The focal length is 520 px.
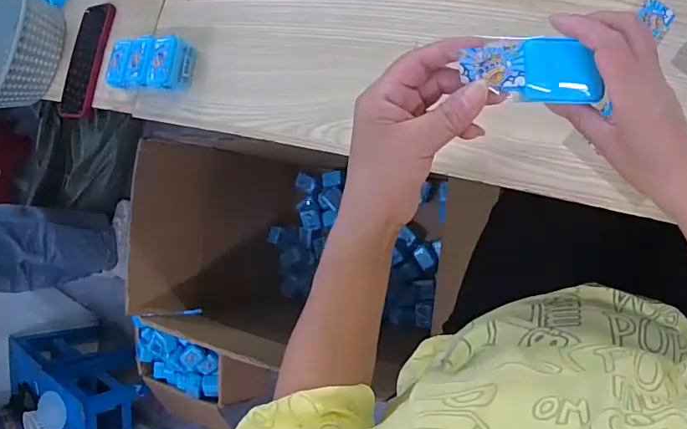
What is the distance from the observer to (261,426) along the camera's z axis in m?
0.36

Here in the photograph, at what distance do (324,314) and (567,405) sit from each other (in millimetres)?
181

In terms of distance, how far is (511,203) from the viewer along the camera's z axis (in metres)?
0.52

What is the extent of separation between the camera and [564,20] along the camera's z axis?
0.27 meters

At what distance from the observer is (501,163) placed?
41.6 cm

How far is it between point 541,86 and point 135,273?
34.54 inches

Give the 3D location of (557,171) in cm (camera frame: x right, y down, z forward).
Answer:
(17.6, -3.6, 39.9)

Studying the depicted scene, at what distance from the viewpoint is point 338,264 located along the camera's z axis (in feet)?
1.15

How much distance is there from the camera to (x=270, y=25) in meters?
0.53

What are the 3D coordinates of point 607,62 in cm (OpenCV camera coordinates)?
(14.7, -8.9, 25.6)

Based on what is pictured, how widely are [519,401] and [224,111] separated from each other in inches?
16.71

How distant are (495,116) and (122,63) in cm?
45.4

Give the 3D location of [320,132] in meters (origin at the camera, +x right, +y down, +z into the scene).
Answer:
(-0.023, -0.080, 0.498)

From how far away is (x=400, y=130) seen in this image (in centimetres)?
31.1

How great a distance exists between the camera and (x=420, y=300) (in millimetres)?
1119

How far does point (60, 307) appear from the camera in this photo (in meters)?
1.69
